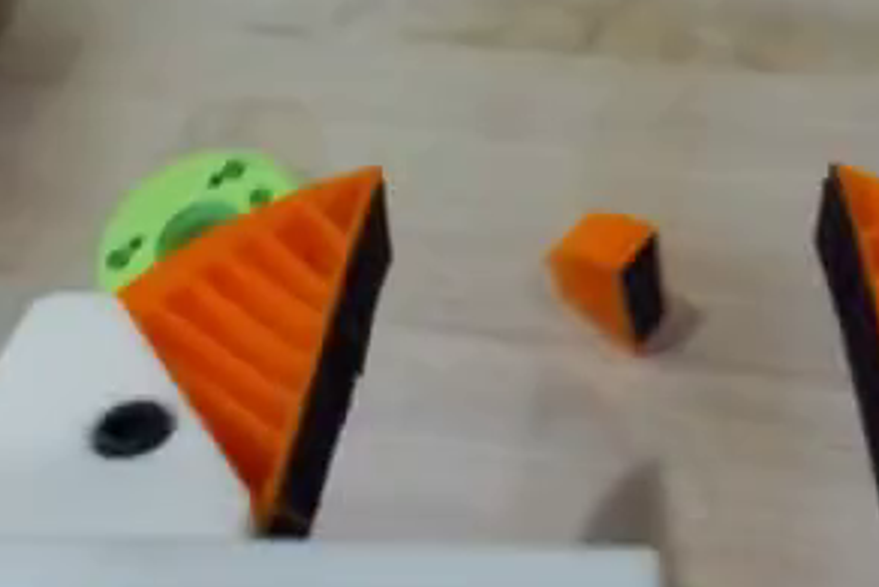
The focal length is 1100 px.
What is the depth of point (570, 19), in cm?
50.9
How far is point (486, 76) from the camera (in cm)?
49.6
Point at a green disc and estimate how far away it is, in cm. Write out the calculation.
Location: (224, 182)
Endpoints: (98, 253), (269, 157)
Size in the image = sqrt((269 - 98)**2 + (253 - 157)**2) = 196 px
Physical size ~ 7.7 cm
Depth = focal length * physical size / size in the image = 1100 * 7.7 / 196 = 43.2 cm
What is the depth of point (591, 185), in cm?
46.4
